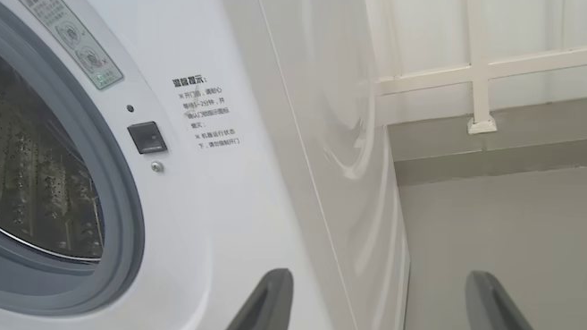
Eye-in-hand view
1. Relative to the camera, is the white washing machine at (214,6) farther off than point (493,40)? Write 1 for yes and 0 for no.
0
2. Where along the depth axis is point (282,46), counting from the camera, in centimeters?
Around 33.1 centimeters.
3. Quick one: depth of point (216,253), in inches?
Around 13.9 inches.
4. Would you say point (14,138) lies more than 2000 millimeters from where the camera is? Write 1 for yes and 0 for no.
0
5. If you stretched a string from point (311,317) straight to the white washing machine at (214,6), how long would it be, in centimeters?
Around 23.6 centimeters.
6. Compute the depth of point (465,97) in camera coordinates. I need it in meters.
Around 1.169 meters.
